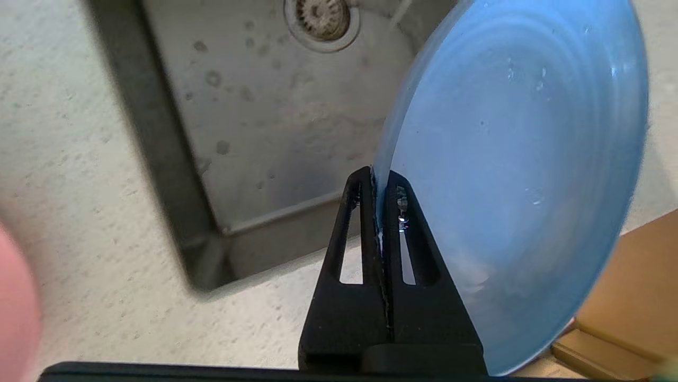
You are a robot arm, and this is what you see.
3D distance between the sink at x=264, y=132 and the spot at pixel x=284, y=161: 0.048 metres
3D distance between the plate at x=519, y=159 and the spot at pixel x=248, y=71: 0.398 metres
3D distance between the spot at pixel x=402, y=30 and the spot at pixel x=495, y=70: 0.419 metres
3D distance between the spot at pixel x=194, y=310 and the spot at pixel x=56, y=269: 0.100 metres
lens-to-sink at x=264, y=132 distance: 0.492 metres
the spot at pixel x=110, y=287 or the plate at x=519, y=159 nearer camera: the plate at x=519, y=159
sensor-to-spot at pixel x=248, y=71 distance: 0.483 metres
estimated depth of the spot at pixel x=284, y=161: 0.501 metres
